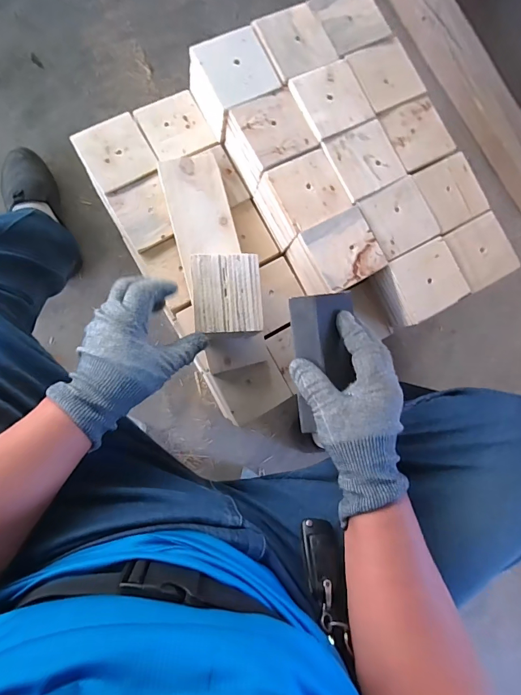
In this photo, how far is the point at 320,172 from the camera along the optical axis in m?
0.501

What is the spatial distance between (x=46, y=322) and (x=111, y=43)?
672 mm

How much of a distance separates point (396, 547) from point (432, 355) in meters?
0.673

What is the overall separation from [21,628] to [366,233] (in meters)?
0.510

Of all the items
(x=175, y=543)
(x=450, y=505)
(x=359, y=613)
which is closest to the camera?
(x=175, y=543)

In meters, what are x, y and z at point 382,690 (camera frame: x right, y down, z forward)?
(0.099, 0.279, 0.305)

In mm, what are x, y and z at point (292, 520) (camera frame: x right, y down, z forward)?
(34, 186, 403)

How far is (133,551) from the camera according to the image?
29.4 centimetres

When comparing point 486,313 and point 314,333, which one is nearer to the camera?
point 314,333

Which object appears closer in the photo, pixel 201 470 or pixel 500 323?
pixel 201 470

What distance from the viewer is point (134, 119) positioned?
1.780 ft

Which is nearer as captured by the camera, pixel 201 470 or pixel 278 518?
pixel 278 518

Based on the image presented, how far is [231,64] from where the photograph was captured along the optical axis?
493mm

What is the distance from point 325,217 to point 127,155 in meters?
0.297

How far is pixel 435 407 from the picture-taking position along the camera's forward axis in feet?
1.536

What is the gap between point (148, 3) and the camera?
901 millimetres

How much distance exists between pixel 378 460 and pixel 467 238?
367 mm

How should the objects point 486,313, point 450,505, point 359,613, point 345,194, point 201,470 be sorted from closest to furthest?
point 359,613
point 450,505
point 345,194
point 201,470
point 486,313

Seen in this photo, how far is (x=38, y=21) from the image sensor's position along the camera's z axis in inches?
33.89

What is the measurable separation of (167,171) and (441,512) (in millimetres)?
542

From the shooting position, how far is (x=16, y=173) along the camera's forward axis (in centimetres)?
74.9

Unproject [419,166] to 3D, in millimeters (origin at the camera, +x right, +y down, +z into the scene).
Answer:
(220, -251, 519)

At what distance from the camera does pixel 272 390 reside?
21.01 inches
